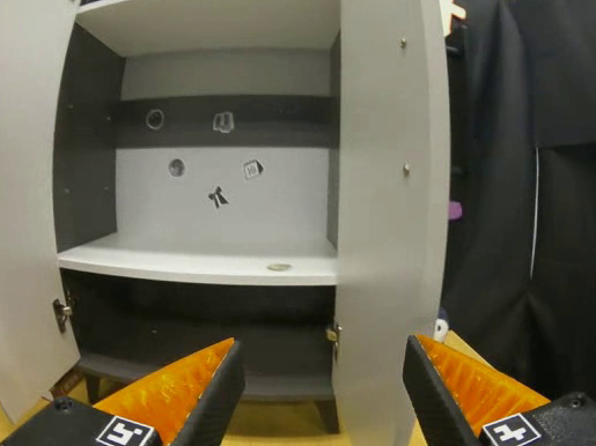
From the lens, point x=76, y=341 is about 52.9 cm away.
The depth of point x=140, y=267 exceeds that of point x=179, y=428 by 42.4 cm.
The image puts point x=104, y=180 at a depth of 68.4 cm.
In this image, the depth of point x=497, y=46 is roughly 87.4 cm.
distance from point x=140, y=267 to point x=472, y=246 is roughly 90.8 cm
